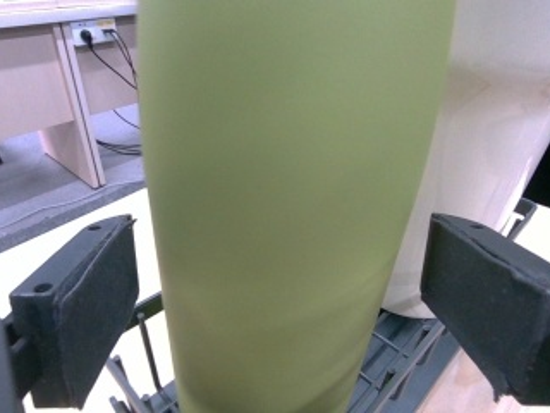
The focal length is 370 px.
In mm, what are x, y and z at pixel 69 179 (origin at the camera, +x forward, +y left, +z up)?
(1722, 985, 128)

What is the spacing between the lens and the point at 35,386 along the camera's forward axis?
0.210 feet

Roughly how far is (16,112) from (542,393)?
5.376ft

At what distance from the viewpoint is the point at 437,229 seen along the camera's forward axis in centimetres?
9.6

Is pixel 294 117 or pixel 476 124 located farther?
pixel 476 124

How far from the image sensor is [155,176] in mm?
80

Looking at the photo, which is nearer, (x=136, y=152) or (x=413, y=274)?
(x=413, y=274)

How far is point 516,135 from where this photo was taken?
15.6 cm

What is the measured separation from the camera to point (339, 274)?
82mm

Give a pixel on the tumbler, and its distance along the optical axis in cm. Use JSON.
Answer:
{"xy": [506, 110], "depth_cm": 14.9}

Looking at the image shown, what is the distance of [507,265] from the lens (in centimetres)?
7.5

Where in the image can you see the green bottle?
(282,172)

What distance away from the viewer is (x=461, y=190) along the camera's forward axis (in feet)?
0.56

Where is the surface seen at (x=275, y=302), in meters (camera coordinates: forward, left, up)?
(0.084, 0.000, -0.021)

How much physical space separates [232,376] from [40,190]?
188.4cm

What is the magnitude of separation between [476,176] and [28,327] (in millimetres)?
171

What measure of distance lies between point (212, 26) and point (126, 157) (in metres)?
2.02

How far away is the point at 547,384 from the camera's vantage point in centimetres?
7.1

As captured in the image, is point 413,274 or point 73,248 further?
point 413,274
